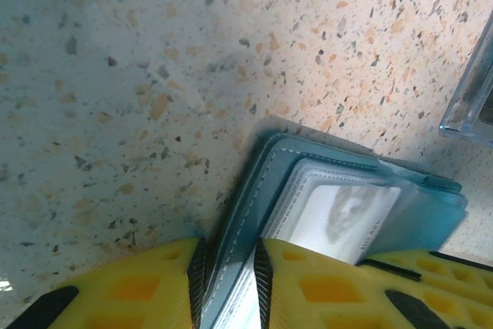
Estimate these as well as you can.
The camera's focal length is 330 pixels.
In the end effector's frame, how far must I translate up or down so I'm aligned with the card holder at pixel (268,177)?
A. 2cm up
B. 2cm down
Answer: A
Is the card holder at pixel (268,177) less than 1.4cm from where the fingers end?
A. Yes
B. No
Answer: B
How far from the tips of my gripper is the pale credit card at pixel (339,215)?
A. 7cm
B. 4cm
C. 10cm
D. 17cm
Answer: B
